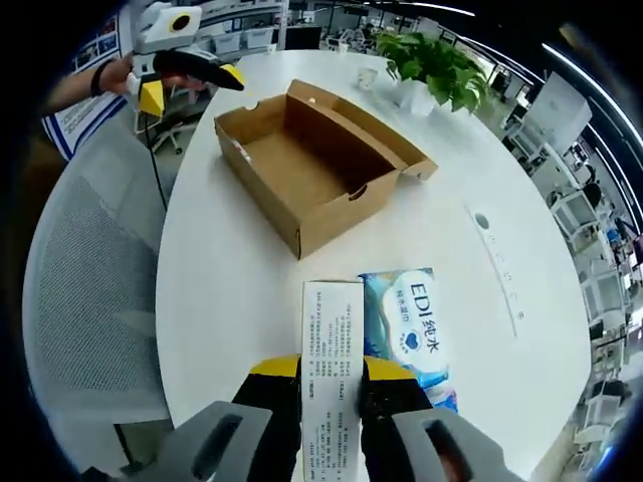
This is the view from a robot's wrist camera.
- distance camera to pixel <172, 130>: 134.0 centimeters
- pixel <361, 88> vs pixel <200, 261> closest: pixel <200, 261>
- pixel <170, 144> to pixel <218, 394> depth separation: 126.7 centimeters
